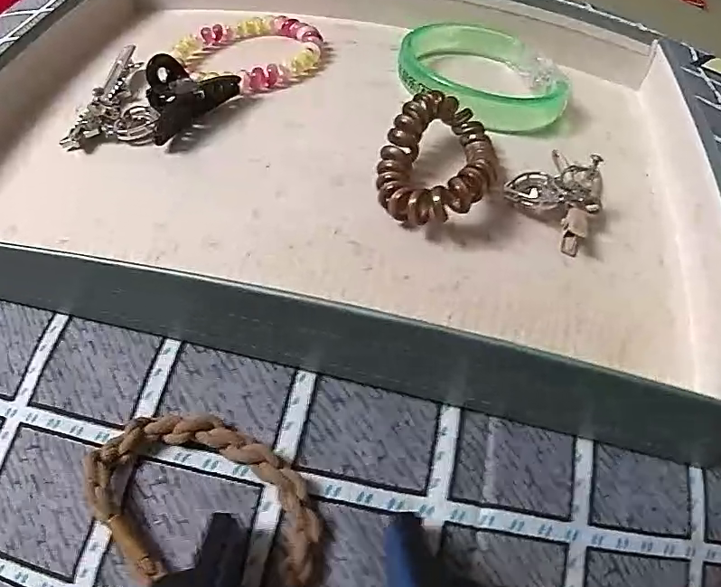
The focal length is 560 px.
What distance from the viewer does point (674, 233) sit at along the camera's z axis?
0.19 meters

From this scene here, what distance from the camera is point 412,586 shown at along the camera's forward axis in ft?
0.29

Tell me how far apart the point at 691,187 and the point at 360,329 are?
0.506 ft

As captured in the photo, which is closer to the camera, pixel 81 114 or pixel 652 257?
pixel 652 257

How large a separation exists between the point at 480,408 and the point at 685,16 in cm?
73.5

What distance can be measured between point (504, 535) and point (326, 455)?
4.9 centimetres

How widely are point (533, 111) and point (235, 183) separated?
0.386 feet

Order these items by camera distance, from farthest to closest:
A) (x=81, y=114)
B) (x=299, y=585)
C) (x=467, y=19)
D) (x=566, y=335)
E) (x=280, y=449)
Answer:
(x=467, y=19), (x=81, y=114), (x=566, y=335), (x=280, y=449), (x=299, y=585)

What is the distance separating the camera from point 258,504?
0.409ft

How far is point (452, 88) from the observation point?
0.20m

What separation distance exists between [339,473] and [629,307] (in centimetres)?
10.9

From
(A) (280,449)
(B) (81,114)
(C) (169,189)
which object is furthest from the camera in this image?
(B) (81,114)

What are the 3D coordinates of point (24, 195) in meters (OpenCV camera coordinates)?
(-0.124, -0.042, 0.181)

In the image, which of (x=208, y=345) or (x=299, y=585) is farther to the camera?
(x=208, y=345)

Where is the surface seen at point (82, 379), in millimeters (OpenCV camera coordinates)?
(-78, 22, 141)

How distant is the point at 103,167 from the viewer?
0.622ft

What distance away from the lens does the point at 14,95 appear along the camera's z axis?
20.6 centimetres

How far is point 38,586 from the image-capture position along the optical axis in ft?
0.35

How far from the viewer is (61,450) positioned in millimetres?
128

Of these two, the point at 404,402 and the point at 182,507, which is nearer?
the point at 182,507

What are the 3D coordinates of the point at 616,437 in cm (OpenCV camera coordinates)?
(7.0, 3.6, 13.5)

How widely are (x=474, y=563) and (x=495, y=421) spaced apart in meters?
0.04

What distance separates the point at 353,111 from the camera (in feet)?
0.69
